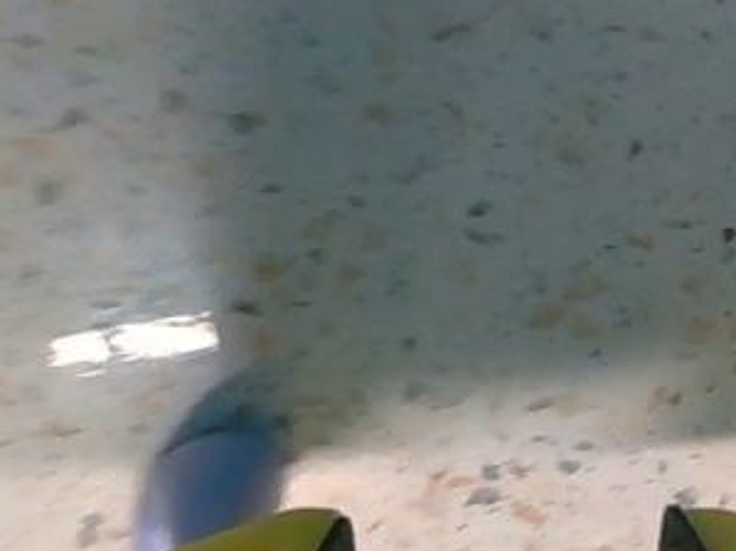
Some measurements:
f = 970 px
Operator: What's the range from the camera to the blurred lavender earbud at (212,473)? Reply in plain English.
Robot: Around 0.104 meters.
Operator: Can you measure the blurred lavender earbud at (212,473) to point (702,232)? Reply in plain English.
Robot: Looks like 0.056 meters.
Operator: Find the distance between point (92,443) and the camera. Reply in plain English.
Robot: The camera is 0.111 meters from point (92,443).
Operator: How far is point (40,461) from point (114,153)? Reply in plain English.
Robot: About 0.038 meters apart.
